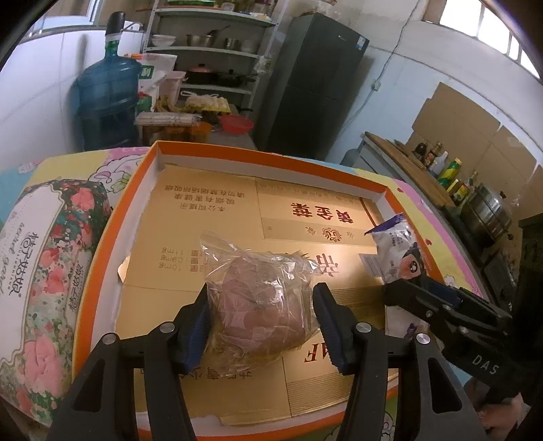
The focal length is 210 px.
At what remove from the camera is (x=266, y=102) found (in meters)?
1.729

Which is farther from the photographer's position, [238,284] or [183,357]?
[238,284]

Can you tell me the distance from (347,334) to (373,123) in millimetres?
1953

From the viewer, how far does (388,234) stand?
140 mm

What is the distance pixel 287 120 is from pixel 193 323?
73.77 inches

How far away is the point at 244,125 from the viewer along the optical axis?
98.2 cm

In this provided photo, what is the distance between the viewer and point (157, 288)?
0.388 ft

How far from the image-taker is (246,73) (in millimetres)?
1594

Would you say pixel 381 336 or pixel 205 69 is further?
pixel 205 69

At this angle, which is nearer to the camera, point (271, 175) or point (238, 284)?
point (238, 284)

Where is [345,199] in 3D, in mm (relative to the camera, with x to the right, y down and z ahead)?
(100, -41, 253)

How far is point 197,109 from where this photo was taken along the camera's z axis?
100.8 cm

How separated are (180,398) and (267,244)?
0.133 metres

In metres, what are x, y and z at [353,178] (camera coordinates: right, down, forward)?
(0.109, -0.068, 0.244)

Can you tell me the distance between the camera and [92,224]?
9.0 centimetres

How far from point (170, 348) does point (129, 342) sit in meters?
0.021

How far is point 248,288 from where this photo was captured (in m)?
0.087

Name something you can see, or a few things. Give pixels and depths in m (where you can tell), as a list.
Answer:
- floral box (51,258)
- orange tray (265,156): 0.211 m
- clear plastic bag (258,292)
